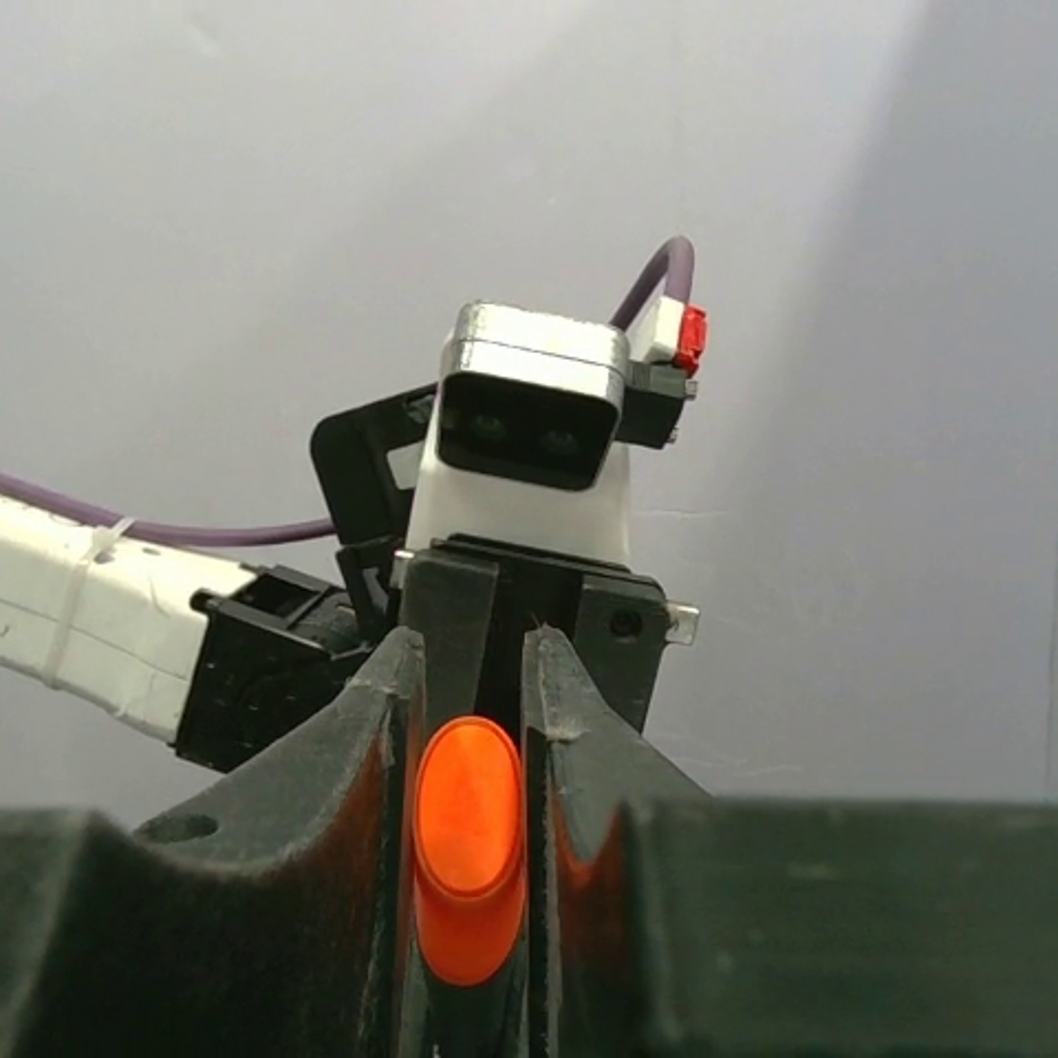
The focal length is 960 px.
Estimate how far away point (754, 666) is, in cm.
73.8
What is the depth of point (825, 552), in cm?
72.7
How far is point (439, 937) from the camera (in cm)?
11.3
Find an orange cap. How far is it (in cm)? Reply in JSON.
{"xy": [466, 827], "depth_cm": 11.7}
